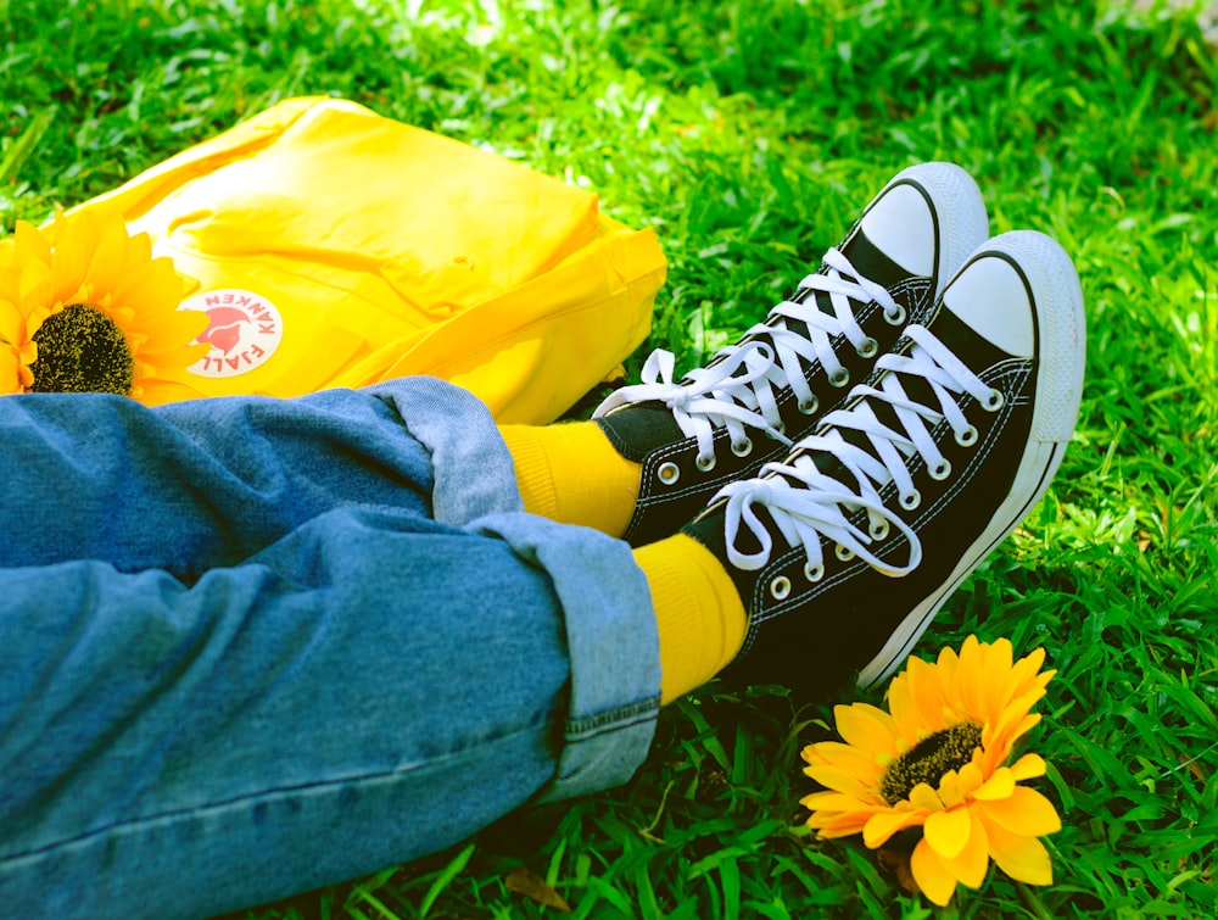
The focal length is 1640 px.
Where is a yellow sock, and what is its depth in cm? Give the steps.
Location: (691, 613)
Endpoints: (680, 534), (702, 684)
Apparent span = √((702 - 680)² + (684 - 534)²) = 152 px
Actual span ≈ 7.3 cm
Depth = focal length × actual span / apparent span = 1640 × 7.3 / 152 = 78.8 cm
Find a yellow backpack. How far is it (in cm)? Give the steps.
Location: (389, 263)
Endpoints: (87, 205), (647, 312)
Apparent span = √((647 - 87)² + (312 - 205)²) = 570 px
Actual span ≈ 34.0 cm
Depth = focal length × actual span / apparent span = 1640 × 34.0 / 570 = 97.8 cm
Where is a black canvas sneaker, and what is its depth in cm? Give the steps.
Location: (908, 477)
Endpoints: (747, 681), (1072, 265)
Apparent span = √((1072 - 747)² + (681 - 265)²) = 528 px
Actual span ≈ 27.9 cm
Depth = focal length × actual span / apparent span = 1640 × 27.9 / 528 = 86.7 cm
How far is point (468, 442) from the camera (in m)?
0.815
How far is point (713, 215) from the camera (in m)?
1.175
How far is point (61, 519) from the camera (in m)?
0.724
